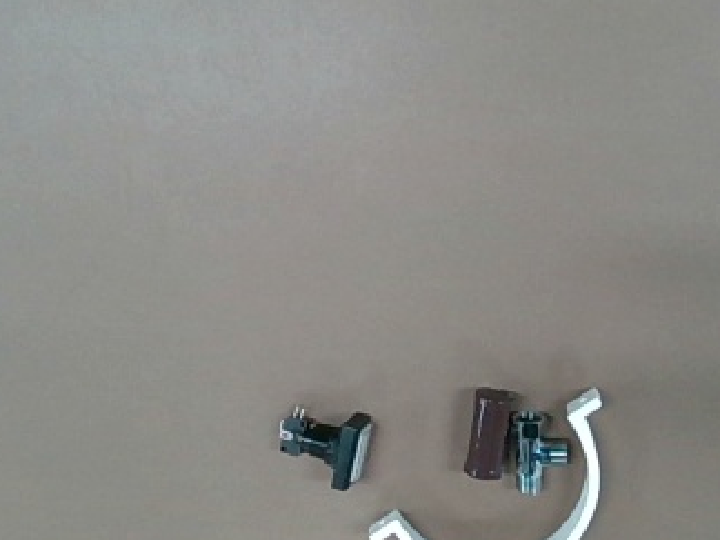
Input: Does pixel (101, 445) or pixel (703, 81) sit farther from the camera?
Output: pixel (101, 445)
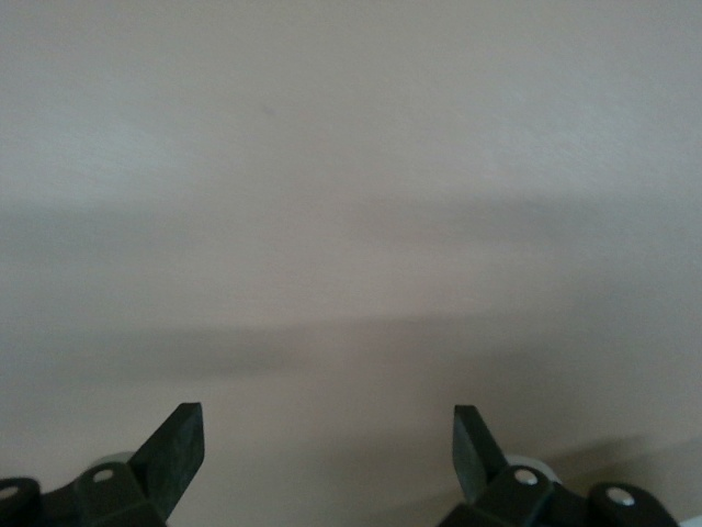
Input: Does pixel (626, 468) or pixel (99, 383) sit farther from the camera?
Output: pixel (626, 468)
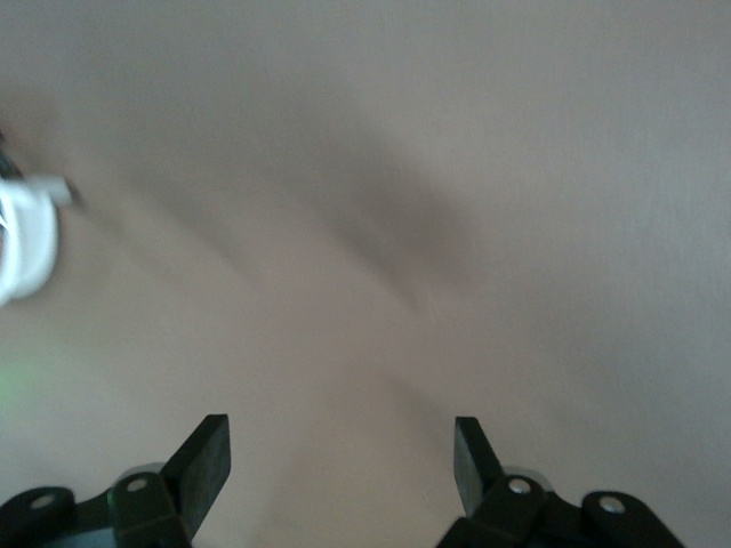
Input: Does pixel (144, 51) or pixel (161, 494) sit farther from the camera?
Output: pixel (144, 51)
